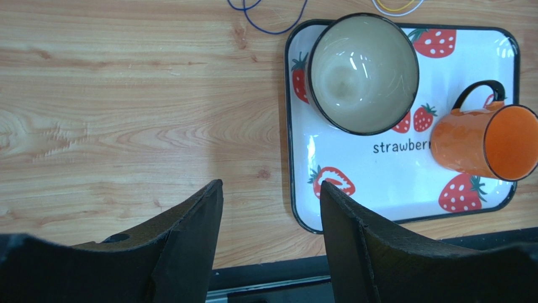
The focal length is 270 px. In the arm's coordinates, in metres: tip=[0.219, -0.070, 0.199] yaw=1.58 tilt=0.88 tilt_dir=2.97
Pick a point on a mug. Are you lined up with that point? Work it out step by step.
Mug: at (503, 124)
Spot straight below the gripper: (240, 166)
Error right in the picture ~ 0.329 m
Error up in the picture ~ 0.055 m
Picture right, in the arm's axes = (cos(yaw), sin(yaw)) = (cos(1.58), sin(1.58)) = (-0.009, 1.000)
Picture up, in the arm's axes = (-sin(yaw), cos(yaw)) = (-1.000, -0.009)
Move = error right * picture right + error up * picture up = 0.329 * (-0.009, 1.000) + 0.055 * (-1.000, -0.009) = (-0.058, 0.329) m
Target = tip + move = (0.219, -0.070) + (-0.058, 0.329) = (0.161, 0.259) m
Distance to move = sqrt((-0.058)**2 + 0.329**2) = 0.334 m
Lined up (within 0.02 m)? 0.334 >= 0.02, so no
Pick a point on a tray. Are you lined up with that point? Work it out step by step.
Tray: at (391, 177)
Spot straight below the gripper: (240, 166)
Error right in the picture ~ 0.209 m
Error up in the picture ~ -0.016 m
Picture right, in the arm's axes = (cos(yaw), sin(yaw)) = (cos(1.58), sin(1.58)) = (-0.009, 1.000)
Picture up, in the arm's axes = (-sin(yaw), cos(yaw)) = (-1.000, -0.009)
Move = error right * picture right + error up * picture up = 0.209 * (-0.009, 1.000) + (-0.016) * (-1.000, -0.009) = (0.014, 0.209) m
Target = tip + move = (0.219, -0.070) + (0.014, 0.209) = (0.233, 0.139) m
Distance to move = sqrt(0.014**2 + 0.209**2) = 0.209 m
Lined up (within 0.02 m)? 0.209 >= 0.02, so no
